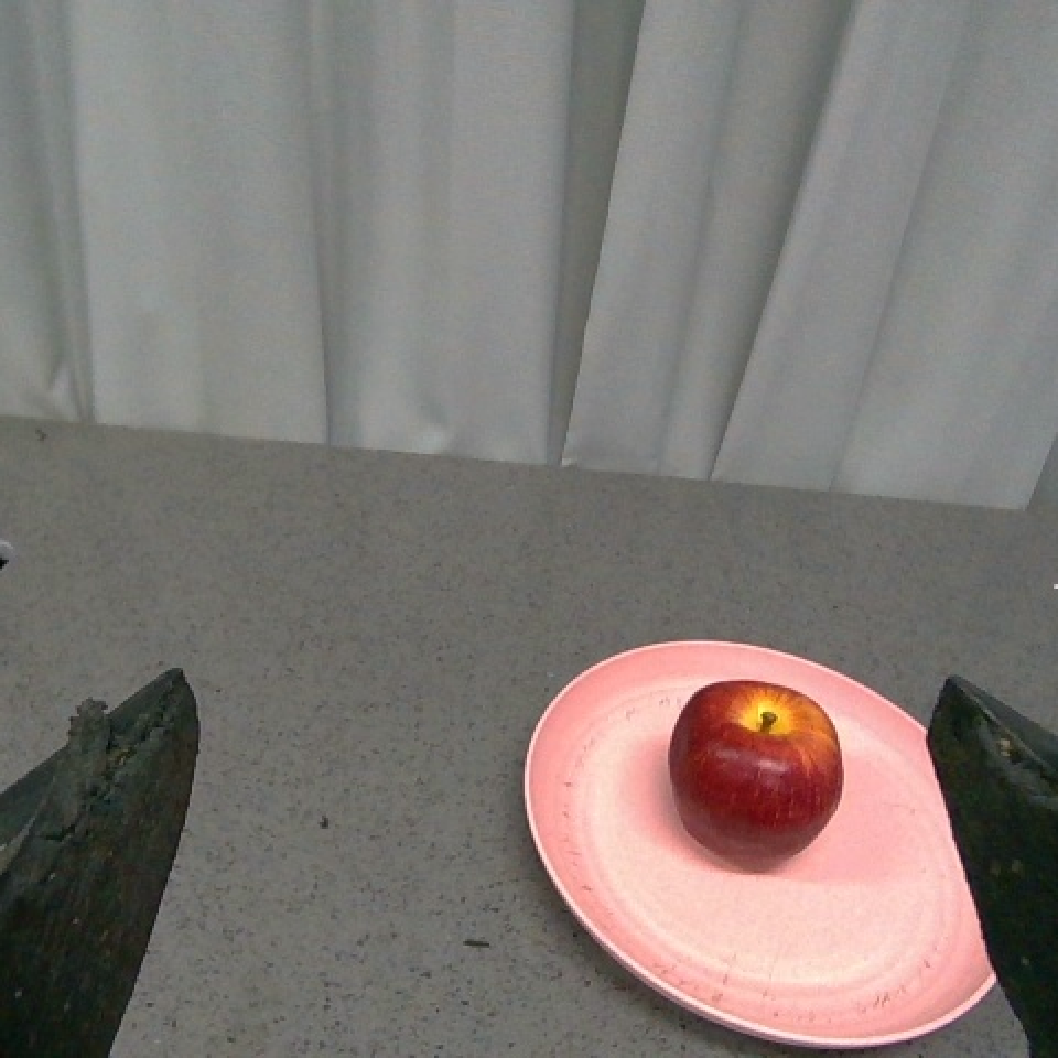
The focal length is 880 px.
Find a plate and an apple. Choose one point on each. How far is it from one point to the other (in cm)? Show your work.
Plate: at (807, 951), depth ≈ 37.7 cm
Apple: at (757, 768), depth ≈ 37.8 cm
Gap across the image ≈ 8.2 cm
Depth gap = 37.8 − 37.7 = 0.1 cm
Distance = √(gap across the image² + depth gap²) = √(8.2² + 0.1²) = 8.2 cm
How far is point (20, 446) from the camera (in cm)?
72.1
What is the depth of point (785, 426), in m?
0.703
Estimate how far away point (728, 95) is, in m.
0.587
